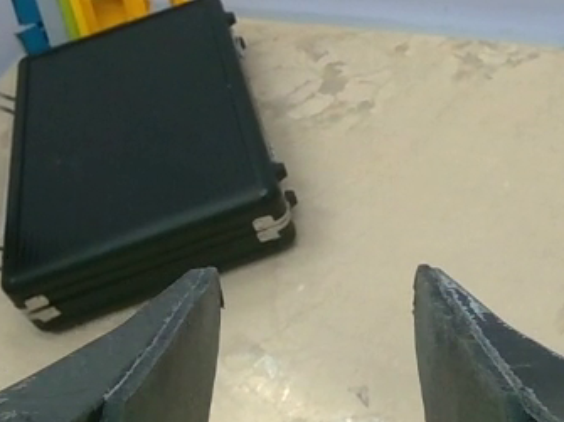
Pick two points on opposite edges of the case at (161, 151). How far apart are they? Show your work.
Actual span ~ 20.6 cm
Endpoints: (7, 204), (257, 119)
Span in the image = sqrt((257 - 7)**2 + (204 - 119)**2) = 264 px
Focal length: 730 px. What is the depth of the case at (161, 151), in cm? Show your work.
Depth = focal length * actual span / span in the image = 730 * 20.6 / 264 = 57.0 cm
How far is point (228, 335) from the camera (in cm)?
51.0
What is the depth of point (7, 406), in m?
0.079
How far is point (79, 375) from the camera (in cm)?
8.8
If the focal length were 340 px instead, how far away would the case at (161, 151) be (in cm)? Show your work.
Depth = focal length * actual span / span in the image = 340 * 20.6 / 264 = 26.5 cm
